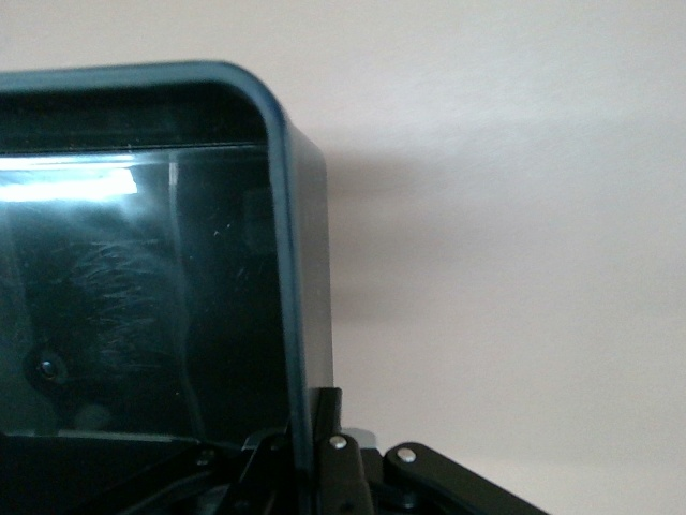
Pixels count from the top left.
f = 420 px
Camera-wise, the point at x=199, y=71 or the point at x=378, y=20, which is closer? Answer in a sentence.
Of the point at x=199, y=71 and the point at x=378, y=20, the shallower in depth is the point at x=199, y=71.
Is it more than 5.6 inches from the camera to the point at x=599, y=146?
yes
At which pixel can you see the tray, and how far away, in inches?
x=128, y=300, 7.7 inches
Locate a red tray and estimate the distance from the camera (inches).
This photo doesn't show any red tray.
